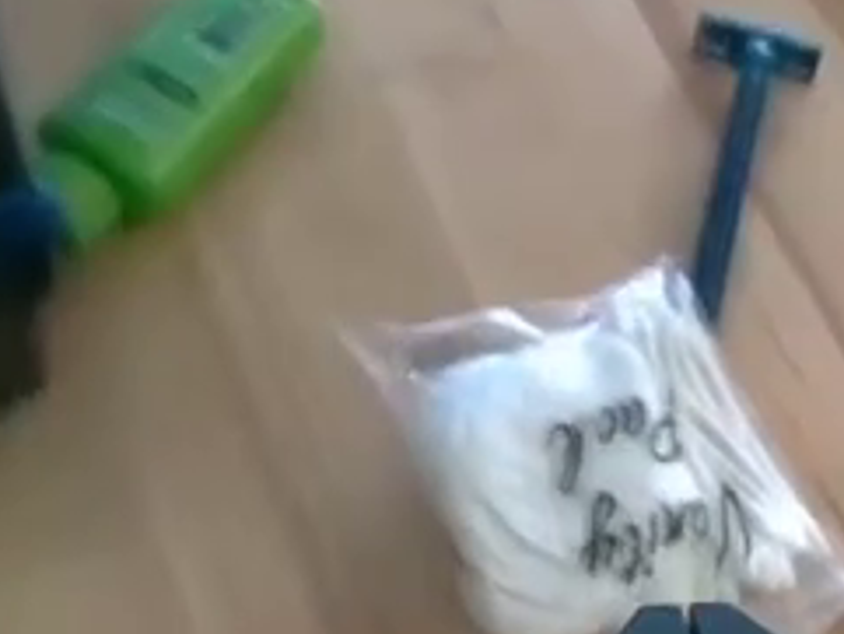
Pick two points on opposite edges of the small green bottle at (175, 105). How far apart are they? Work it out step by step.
Physical size ≈ 3.7 cm
Edges: (123, 50), (226, 160)
Apparent size = √((226 − 123)² + (160 − 50)²) = 151 px
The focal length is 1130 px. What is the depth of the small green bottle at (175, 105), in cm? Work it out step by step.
Distance from the camera = focal length × physical size ÷ apparent size = 1130 × 3.7 ÷ 151 = 27.7 cm
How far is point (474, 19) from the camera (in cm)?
34.7
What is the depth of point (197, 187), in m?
0.303
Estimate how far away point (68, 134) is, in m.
0.278
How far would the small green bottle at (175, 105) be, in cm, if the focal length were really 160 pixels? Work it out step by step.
Distance from the camera = focal length × physical size ÷ apparent size = 160 × 3.7 ÷ 151 = 3.9 cm
